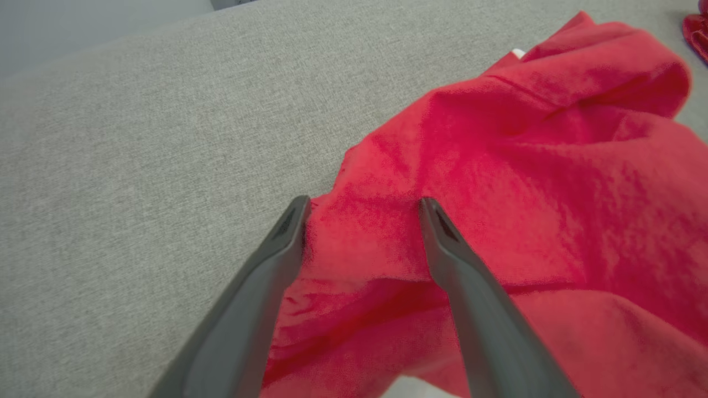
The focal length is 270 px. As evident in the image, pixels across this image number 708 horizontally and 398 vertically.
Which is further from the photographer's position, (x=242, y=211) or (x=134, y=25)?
(x=134, y=25)

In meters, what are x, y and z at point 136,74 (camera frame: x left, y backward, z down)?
(0.153, -0.185, -0.082)

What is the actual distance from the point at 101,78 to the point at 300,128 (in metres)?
0.15

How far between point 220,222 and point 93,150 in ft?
0.32

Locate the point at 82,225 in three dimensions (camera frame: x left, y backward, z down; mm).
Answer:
(146, -139, 19)

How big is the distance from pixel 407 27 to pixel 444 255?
196 millimetres

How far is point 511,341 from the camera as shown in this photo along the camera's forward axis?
5.4 centimetres

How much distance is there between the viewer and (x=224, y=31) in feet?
0.67

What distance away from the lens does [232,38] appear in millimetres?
201

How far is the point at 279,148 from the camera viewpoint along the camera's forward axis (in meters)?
0.16

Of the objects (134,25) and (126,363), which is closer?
(126,363)

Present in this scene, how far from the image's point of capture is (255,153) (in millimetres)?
158

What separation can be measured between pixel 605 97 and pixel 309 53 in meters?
0.18

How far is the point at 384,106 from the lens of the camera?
17.3cm

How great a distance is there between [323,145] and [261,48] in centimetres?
9.7

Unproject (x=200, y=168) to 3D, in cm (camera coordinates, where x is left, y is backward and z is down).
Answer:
(8.8, -15.3, -1.2)

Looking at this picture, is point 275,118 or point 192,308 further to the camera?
point 275,118

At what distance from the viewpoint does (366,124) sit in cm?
16.8

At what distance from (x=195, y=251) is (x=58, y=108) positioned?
0.15m

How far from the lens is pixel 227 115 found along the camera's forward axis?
0.17 meters

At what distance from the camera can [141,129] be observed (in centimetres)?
16.3

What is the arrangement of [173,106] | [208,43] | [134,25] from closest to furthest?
[173,106], [208,43], [134,25]

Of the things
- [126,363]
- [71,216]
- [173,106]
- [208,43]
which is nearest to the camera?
[126,363]
